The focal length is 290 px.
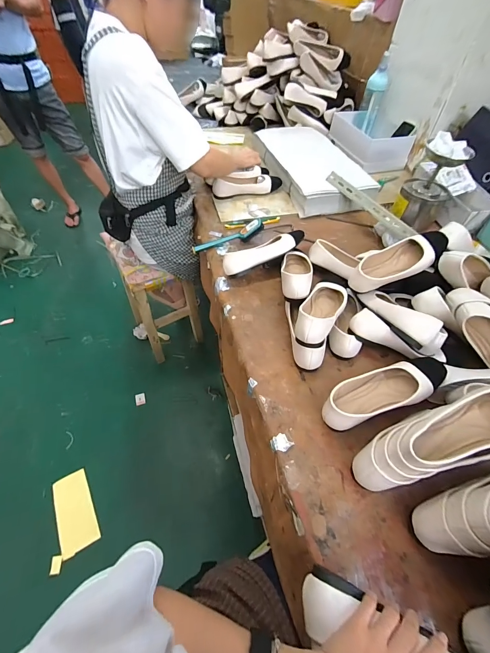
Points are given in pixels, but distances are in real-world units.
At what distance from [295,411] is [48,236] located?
2121 mm

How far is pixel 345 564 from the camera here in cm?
42.6

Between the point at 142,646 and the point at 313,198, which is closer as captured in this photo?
the point at 142,646

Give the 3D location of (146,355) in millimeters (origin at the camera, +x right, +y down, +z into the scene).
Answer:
(-474, 139, 1415)

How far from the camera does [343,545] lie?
1.444ft

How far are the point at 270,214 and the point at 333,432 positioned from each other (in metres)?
0.690

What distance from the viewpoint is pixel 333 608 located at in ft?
1.141

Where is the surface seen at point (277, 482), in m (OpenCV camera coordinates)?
(0.056, 0.271, 0.508)

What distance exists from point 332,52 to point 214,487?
1819 millimetres

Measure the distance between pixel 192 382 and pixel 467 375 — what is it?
1063 millimetres

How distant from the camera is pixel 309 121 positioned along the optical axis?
1.270 meters

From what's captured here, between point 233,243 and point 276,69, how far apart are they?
0.978 metres

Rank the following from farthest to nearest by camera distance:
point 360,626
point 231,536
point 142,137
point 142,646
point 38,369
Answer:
point 38,369 → point 231,536 → point 142,137 → point 360,626 → point 142,646

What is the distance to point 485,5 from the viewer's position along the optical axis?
0.839m

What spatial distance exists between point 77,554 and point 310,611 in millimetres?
973

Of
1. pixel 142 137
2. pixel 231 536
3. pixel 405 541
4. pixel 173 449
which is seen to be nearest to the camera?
pixel 405 541

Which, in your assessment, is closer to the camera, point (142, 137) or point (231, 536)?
point (142, 137)

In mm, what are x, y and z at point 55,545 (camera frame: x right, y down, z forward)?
(-638, 739, 985)

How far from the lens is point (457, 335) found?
2.002 feet

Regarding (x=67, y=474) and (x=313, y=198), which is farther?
(x=67, y=474)

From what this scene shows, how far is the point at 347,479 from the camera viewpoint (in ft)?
1.623

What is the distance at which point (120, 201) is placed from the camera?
887 millimetres

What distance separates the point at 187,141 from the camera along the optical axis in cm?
78.1
